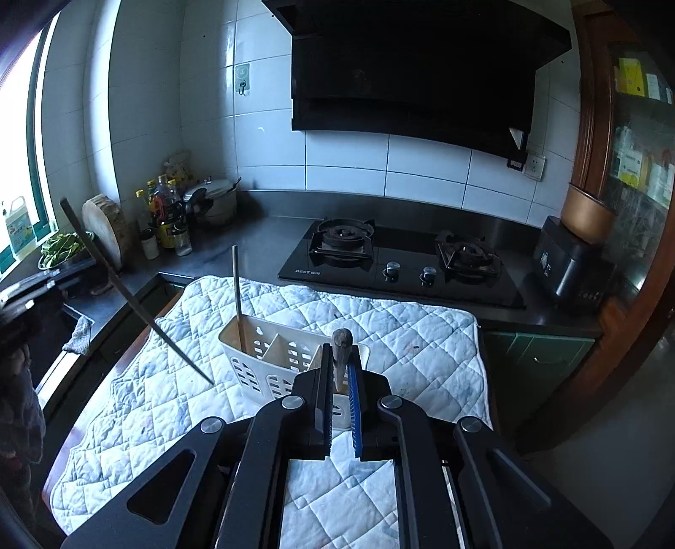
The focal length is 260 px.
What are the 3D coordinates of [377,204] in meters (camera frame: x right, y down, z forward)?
(0.165, -0.334, 1.001)

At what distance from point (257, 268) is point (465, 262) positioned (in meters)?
0.66

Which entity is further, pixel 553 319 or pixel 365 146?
pixel 365 146

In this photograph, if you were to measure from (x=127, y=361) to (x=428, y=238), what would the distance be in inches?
41.44

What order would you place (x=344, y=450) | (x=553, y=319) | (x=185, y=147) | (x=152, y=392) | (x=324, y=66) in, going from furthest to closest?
(x=185, y=147) → (x=324, y=66) → (x=553, y=319) → (x=152, y=392) → (x=344, y=450)

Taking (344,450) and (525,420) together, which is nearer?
(344,450)

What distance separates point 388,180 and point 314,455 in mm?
1035

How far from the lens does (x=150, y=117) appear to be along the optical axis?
0.72 m

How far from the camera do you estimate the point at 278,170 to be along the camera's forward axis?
1.02m

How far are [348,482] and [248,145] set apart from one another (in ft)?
3.88

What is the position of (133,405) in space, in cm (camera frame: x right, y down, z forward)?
(-38.2, 22.2, 33.9)

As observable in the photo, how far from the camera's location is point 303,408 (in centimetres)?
7.6

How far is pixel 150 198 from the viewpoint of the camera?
0.80m

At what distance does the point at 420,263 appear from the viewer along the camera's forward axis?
80.5cm

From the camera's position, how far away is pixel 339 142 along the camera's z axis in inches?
35.53

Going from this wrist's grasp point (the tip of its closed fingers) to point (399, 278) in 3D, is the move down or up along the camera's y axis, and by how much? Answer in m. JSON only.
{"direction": "up", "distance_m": 0.064}

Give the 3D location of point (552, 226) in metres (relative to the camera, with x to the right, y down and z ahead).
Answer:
(0.731, -0.208, 0.632)

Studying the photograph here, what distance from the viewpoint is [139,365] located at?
41.9cm

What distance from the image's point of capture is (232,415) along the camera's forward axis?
364mm

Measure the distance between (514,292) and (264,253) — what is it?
831 mm

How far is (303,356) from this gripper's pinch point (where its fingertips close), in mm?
245

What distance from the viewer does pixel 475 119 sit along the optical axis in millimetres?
668

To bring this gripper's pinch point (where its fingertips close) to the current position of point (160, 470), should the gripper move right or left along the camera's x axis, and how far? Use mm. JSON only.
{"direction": "left", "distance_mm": 48}

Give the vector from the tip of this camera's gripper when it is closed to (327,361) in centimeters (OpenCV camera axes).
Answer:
(-0.5, -0.5, -2.3)

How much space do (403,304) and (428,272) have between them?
171mm

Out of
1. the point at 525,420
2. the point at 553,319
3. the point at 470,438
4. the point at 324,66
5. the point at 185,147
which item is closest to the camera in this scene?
the point at 470,438

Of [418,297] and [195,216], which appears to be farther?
[195,216]
